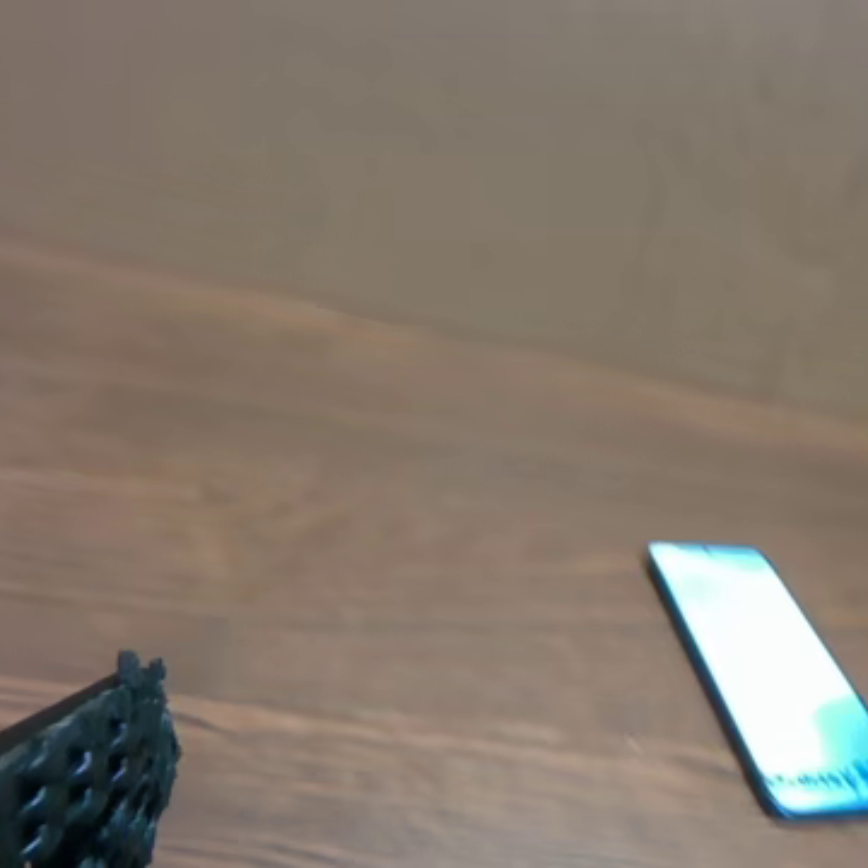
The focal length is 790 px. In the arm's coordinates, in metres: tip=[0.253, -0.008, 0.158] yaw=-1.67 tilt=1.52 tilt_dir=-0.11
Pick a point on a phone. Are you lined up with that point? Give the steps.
Phone: pixel (823, 763)
Going straight down, the gripper lands: below the picture
Gap right in the picture: about 0.165 m
Gap up in the picture: about 0.150 m
Picture right, in the arm's axes = (cos(yaw), sin(yaw)) = (cos(-1.67), sin(-1.67)) = (-0.099, -0.995)
Picture up, in the arm's axes = (-sin(yaw), cos(yaw)) = (0.995, -0.099)
Move = gap right * picture right + gap up * picture up = 0.165 * (-0.099, -0.995) + 0.150 * (0.995, -0.099) = (0.133, -0.179) m
Target = tip + move = (0.253, -0.008) + (0.133, -0.179) = (0.386, -0.187) m
Length of the move = sqrt(0.133^2 + (-0.179)^2) = 0.223 m
Lined up (within 0.02 m)? 0.223 >= 0.02, so no
